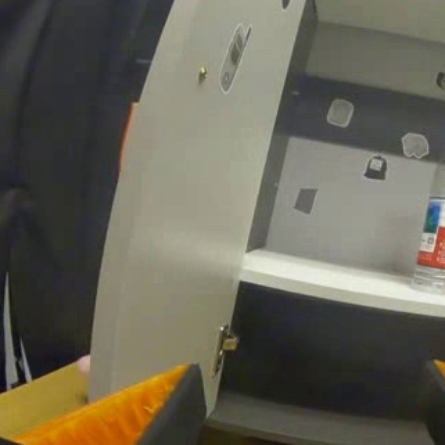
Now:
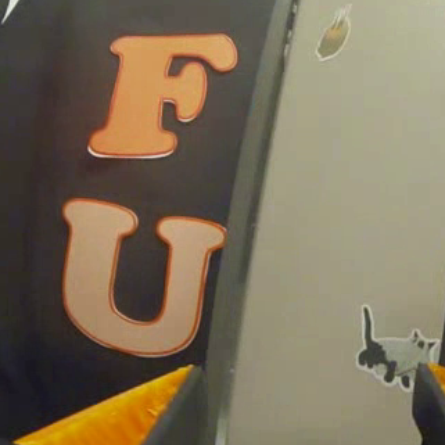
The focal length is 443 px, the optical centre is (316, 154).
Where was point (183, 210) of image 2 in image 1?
hidden
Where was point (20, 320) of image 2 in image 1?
[76, 191]
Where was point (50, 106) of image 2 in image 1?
[118, 13]
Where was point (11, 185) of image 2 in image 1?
[81, 76]
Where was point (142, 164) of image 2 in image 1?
hidden
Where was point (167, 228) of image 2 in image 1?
hidden
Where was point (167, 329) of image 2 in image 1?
hidden
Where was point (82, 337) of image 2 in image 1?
hidden
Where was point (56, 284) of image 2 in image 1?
[112, 159]
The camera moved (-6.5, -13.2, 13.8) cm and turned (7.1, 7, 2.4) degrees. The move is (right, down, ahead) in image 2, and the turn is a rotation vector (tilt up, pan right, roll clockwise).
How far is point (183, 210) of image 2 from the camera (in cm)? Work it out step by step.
Match in image 1: hidden, so can't triangulate
Depth: about 75.7 cm
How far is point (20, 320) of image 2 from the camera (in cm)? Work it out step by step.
Match in image 1: (76, 191)
Lens distortion: too large to triangulate
Depth: about 62.8 cm
